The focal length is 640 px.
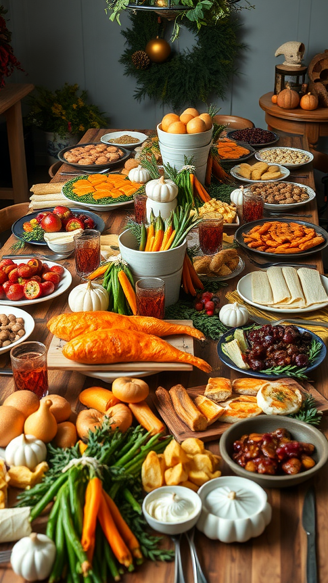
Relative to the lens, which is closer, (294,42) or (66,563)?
(66,563)

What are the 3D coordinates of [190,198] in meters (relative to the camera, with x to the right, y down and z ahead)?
(0.09, -0.32, 2.23)

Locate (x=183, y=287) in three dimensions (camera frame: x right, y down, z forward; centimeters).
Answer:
(6, -1, 203)

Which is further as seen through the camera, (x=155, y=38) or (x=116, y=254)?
(x=155, y=38)

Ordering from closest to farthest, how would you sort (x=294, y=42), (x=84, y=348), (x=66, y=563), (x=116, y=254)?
1. (x=66, y=563)
2. (x=84, y=348)
3. (x=116, y=254)
4. (x=294, y=42)

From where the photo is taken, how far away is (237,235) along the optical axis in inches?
94.8

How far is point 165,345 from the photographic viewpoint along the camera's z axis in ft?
5.29

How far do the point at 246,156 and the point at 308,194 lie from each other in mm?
564

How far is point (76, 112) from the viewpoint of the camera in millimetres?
5399

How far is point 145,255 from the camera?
1834 millimetres

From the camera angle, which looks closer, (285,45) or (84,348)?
(84,348)

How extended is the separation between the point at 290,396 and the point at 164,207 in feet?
2.78

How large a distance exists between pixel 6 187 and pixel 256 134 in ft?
8.55

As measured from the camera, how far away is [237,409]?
147cm

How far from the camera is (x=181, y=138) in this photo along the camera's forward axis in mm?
2553

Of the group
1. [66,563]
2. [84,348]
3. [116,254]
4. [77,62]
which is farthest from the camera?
[77,62]

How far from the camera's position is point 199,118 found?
257 centimetres

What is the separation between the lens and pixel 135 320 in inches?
67.5

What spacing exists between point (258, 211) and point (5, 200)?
3177 mm

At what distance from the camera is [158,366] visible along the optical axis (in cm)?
160

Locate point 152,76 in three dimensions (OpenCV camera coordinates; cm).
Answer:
(-10, -179, 534)

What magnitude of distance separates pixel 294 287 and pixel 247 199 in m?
0.65

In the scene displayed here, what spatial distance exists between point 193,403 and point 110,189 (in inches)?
59.3
